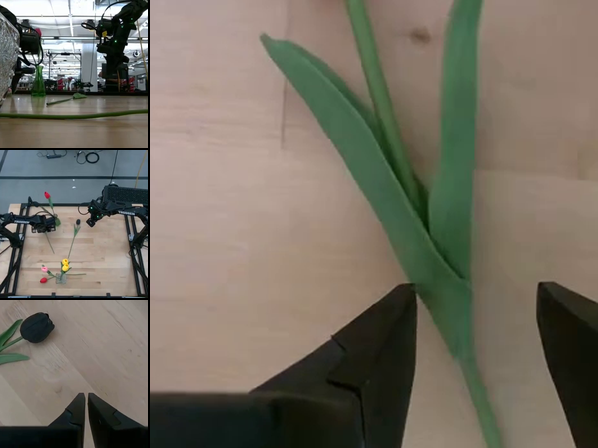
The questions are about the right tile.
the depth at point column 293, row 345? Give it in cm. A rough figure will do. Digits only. 13
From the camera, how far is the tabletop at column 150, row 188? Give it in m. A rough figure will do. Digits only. 0.13
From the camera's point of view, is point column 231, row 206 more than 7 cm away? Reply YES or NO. YES.
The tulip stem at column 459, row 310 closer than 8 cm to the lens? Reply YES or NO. NO.
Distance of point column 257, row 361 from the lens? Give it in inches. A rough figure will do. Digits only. 5
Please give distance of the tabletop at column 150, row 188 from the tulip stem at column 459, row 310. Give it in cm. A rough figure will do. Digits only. 9
